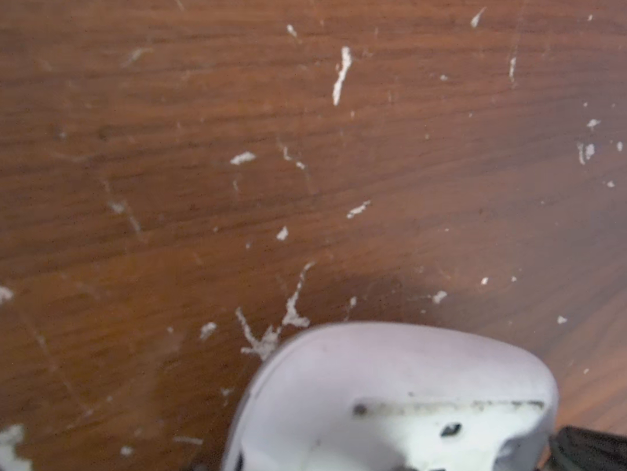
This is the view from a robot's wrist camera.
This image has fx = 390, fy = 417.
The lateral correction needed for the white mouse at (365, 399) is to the right.
